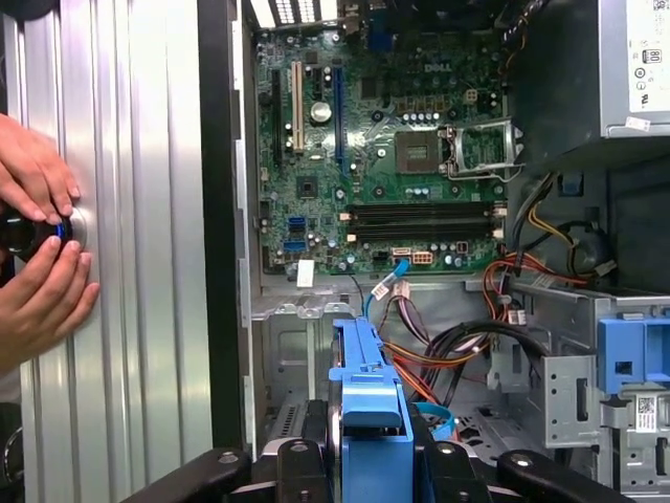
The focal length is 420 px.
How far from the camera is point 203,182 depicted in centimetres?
25.8

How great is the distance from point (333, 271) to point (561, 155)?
22.1cm

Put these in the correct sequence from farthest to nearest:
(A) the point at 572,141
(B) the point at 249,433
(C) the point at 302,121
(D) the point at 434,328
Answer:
(D) the point at 434,328, (C) the point at 302,121, (A) the point at 572,141, (B) the point at 249,433

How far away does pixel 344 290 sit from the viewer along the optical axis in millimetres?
413

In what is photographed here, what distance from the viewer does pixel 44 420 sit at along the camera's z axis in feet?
1.45

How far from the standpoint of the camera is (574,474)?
0.10 metres

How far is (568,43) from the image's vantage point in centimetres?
29.9

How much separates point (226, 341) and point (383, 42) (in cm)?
31.8

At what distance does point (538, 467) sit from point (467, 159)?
347mm

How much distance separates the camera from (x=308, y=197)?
0.41 metres

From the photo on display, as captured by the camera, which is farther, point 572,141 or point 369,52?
point 369,52

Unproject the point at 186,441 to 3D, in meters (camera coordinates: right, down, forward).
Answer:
(-0.158, 0.197, 0.439)

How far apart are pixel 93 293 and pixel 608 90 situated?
48.3cm

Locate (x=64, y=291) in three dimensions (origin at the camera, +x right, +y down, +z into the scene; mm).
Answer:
(-268, 34, 405)

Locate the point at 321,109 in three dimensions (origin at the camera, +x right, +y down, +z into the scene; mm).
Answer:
(-13, -143, 401)

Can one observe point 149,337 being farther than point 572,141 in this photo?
Yes

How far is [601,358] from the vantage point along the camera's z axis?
10.24 inches

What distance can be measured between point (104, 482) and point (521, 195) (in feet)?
1.75

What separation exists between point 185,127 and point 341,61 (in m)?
0.17

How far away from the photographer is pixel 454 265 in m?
0.41

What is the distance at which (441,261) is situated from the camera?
0.41 meters

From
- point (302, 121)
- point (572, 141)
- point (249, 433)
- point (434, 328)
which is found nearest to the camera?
point (249, 433)

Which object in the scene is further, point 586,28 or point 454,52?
point 454,52
